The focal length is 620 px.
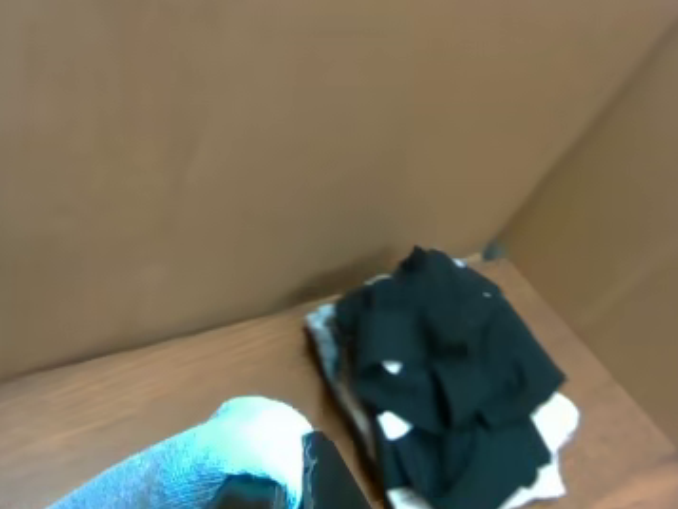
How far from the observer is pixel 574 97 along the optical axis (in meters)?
0.79

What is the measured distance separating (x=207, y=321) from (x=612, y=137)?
60.9 centimetres

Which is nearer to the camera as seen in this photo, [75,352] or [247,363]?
[75,352]

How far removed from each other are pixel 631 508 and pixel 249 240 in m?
0.59

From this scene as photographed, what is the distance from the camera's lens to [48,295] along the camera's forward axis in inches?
20.52

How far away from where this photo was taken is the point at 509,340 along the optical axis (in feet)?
2.33

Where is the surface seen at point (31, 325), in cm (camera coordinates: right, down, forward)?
(-28.1, 6.5, 54.5)

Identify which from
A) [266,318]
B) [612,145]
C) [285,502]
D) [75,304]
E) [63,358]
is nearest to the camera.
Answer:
[285,502]

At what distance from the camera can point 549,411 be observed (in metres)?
0.75

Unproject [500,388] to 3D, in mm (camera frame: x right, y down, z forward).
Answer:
(171, 142, 676)

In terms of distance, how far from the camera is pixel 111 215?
0.48 meters

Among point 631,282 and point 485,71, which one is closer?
point 485,71

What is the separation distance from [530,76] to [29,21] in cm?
53.0

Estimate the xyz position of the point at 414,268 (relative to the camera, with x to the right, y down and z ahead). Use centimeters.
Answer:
(8.8, 1.6, 74.0)

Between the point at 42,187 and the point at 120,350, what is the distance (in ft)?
0.97

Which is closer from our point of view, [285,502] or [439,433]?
[285,502]

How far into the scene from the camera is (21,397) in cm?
59.1

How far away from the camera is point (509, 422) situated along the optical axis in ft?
2.18

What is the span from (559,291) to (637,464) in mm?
271

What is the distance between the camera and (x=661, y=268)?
2.857 ft

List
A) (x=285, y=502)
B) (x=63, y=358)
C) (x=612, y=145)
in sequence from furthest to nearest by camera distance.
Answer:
(x=612, y=145) → (x=63, y=358) → (x=285, y=502)

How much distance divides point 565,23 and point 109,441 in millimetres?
618

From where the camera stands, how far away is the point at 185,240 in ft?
1.87
